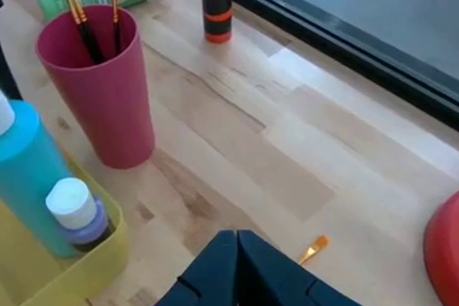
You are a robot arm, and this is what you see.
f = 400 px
<question>To list the small bottle seen at x=77, y=209 after the light blue bottle seen at x=5, y=144 when naming things across the image from one edge to the other, which edge, right or left, do you begin at?</question>
<answer>Left.</answer>
<question>In 'from the camera, the light blue bottle seen at x=5, y=144 is on the ___ of the small bottle seen at x=77, y=209', which option is correct, right or left?</question>
<answer>Left.</answer>
